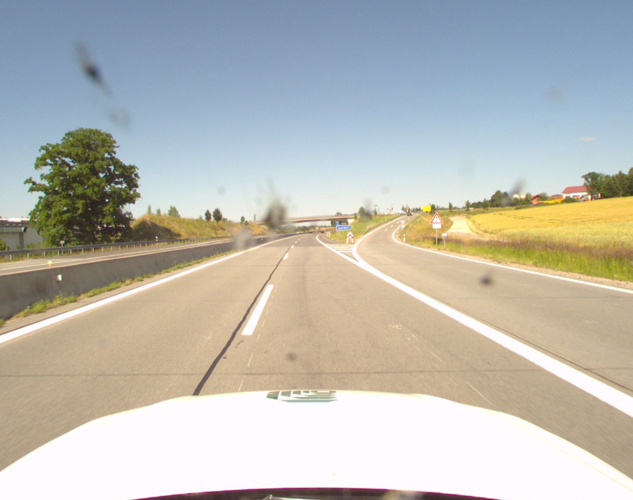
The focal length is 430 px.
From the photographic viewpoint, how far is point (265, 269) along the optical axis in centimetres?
1722

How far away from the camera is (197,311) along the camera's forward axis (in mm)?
8212

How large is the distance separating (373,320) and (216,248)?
22.5 meters

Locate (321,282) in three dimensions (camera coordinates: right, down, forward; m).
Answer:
(0.10, 0.93, 12.69)

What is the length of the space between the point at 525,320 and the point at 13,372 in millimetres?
7307

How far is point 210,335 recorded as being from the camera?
626cm

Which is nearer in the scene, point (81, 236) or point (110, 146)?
point (81, 236)

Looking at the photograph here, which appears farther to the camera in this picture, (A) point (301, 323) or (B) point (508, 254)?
(B) point (508, 254)

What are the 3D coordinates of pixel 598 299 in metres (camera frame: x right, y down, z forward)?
(5.85, 1.01, 9.26)

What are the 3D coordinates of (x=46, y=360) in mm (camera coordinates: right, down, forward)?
(-3254, 1310, 5020)

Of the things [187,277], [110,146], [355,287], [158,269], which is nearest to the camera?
[355,287]

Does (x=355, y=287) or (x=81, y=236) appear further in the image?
(x=81, y=236)

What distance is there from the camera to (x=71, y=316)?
782 centimetres

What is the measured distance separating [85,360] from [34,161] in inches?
2564

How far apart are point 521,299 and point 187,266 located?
46.5 feet

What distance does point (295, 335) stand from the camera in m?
6.24

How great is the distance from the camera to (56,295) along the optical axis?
9356 mm

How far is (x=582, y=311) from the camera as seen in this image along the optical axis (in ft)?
26.3

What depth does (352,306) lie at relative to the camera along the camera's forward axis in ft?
28.6

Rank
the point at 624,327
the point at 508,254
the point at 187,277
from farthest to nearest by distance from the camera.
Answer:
the point at 508,254, the point at 187,277, the point at 624,327

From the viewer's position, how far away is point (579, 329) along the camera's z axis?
6646 mm

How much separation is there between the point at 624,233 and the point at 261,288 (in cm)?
3711

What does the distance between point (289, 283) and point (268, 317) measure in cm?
505
